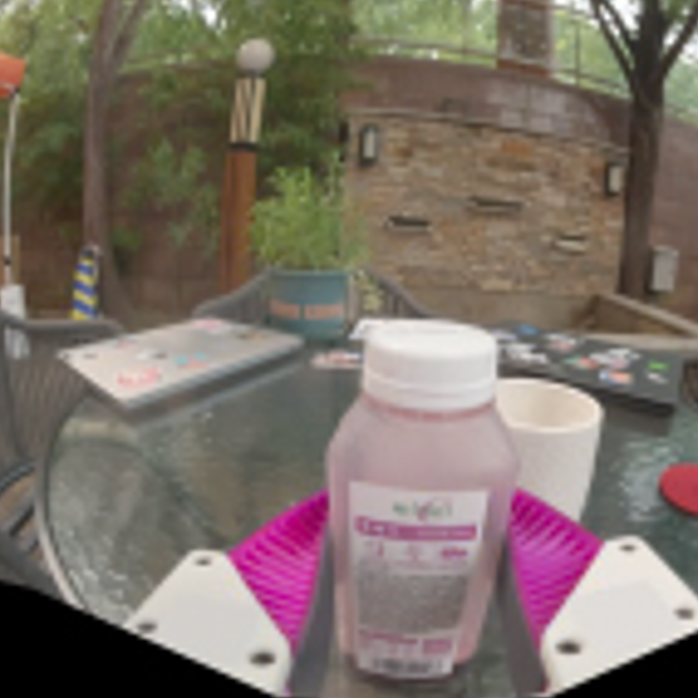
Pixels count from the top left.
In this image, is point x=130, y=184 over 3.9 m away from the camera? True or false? False.
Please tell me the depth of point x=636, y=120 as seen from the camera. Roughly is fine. About 2.9 m.
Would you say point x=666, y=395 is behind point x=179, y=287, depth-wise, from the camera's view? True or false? False.
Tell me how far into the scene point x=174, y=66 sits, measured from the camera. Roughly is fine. I'd estimate 2.6 m.
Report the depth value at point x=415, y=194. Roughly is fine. Depth: 3.2 m.
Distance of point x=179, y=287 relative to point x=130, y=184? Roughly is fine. Estimated: 0.9 m.
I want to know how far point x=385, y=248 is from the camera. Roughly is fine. About 3.4 m from the camera.
